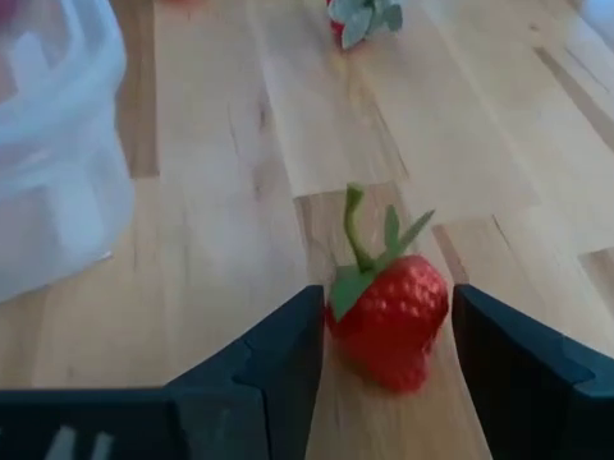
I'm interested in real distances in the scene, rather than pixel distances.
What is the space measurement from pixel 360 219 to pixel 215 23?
0.13m

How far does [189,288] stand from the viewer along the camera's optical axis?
128 millimetres

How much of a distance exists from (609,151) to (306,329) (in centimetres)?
15.7

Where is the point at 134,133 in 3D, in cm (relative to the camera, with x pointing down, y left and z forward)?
(-3.6, 6.3, 16.3)

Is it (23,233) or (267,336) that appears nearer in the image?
(267,336)

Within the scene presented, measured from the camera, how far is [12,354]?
0.12 meters

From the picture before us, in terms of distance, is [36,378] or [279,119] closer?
[36,378]

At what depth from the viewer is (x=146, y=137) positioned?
0.531 ft

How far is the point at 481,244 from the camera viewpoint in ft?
0.45

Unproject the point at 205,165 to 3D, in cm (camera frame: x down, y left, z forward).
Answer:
(-2.3, 3.6, 15.4)

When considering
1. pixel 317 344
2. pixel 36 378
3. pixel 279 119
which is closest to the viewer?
pixel 317 344

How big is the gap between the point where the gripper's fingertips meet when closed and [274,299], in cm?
3.8

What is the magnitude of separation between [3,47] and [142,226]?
0.375 feet

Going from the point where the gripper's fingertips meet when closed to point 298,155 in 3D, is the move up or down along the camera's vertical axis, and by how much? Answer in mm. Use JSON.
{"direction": "up", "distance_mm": 47}

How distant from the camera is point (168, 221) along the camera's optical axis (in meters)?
0.14

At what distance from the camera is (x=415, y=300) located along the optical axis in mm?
95

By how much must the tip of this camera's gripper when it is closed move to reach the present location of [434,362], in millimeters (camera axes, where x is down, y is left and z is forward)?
(19, -13, 8)

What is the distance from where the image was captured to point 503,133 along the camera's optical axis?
16.4 cm

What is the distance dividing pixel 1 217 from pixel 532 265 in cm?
17.0

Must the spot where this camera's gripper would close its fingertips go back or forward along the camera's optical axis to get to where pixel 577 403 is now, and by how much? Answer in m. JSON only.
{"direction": "back", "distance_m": 0.054}

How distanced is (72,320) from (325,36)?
0.518 ft

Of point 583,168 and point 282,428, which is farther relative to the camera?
point 583,168

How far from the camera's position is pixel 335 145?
6.30 inches

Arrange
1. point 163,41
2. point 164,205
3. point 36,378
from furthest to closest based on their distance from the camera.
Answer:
point 163,41
point 164,205
point 36,378

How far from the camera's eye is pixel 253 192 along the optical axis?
148 millimetres

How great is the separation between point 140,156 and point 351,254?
85 mm

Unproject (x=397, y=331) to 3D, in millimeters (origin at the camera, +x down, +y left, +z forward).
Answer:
(24, -21, 96)
